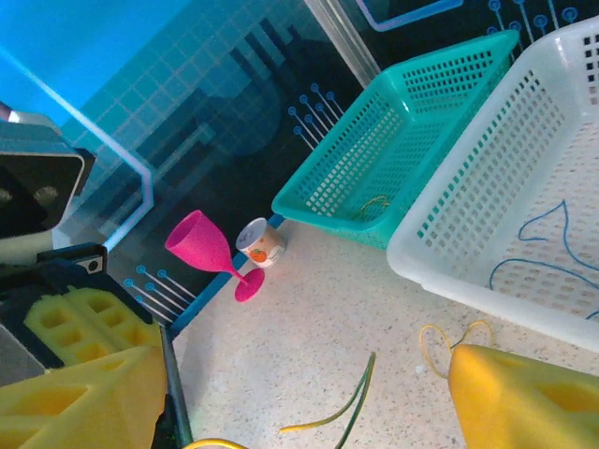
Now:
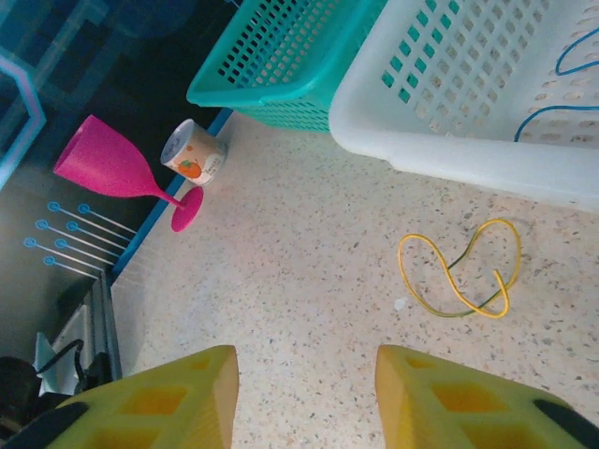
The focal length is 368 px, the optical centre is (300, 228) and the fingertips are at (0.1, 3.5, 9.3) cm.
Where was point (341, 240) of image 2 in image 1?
[379, 324]
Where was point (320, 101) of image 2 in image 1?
[381, 237]
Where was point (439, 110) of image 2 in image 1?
[448, 252]
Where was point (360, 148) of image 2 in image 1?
[404, 274]
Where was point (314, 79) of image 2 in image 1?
[378, 224]
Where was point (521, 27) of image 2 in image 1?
[499, 207]
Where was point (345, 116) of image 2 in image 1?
[397, 253]
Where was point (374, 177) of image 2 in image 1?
[404, 282]
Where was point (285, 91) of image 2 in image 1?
[358, 227]
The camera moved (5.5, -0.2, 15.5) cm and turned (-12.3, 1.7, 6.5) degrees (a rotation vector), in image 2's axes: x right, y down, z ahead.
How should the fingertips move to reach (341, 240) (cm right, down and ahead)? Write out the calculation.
In image 1: (379, 324)
Lens distortion: small
Corrected for the turn = (379, 324) rotated by (12.3, -1.7, -6.5) degrees = (371, 234)
Parallax in x = 371 − 341 = 30 px
Pixels from centre = 371 − 300 = 71 px
Depth = (focal length × move right − pixels from centre × move ahead) ÷ parallax = (368 × 5.5 − 71 × 15.5) ÷ 30 = (2024 − 1100.5) ÷ 30 = 923.5 ÷ 30 = 30.8 cm
Right of the camera = (x − centre x) × depth ÷ focal length = (341 − 300) × 30.8 ÷ 368 = 3.4 cm
Down from the camera = (y − centre y) × depth ÷ focal length = (240 − 228) × 30.8 ÷ 368 = 1.0 cm
From the fingertips = (right, down, depth) − fingertips = (3.4, 1.0, 30.8) − (0.1, 3.5, 9.3) = (3.3, -2.5, 21.5) cm
Would the fingertips close on that exact spot? no
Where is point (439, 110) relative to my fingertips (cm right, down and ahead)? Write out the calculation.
In image 1: (448, 252)
Lens distortion: small
Corrected for the turn = (448, 252) rotated by (12.3, -1.7, -6.5) degrees = (435, 156)
Parallax in y = 156 − 110 = 46 px
Pixels from centre = 156 − 228 = -72 px
Depth = (focal length × move down − pixels from centre × move ahead) ÷ parallax = (368 × (-0.2) − (-72) × 15.5) ÷ 46 = (-73.6 − (-1116)) ÷ 46 = 1042.4 ÷ 46 = 22.7 cm
Right of the camera = (x − centre x) × depth ÷ focal length = (439 − 300) × 22.7 ÷ 368 = 8.6 cm
Down from the camera = (y − centre y) × depth ÷ focal length = (110 − 228) × 22.7 ÷ 368 = -7.3 cm
From the fingertips = (right, down, depth) − fingertips = (8.6, -7.3, 22.7) − (0.1, 3.5, 9.3) = (8.5, -10.8, 13.4) cm
Would the fingertips close on that exact spot? no
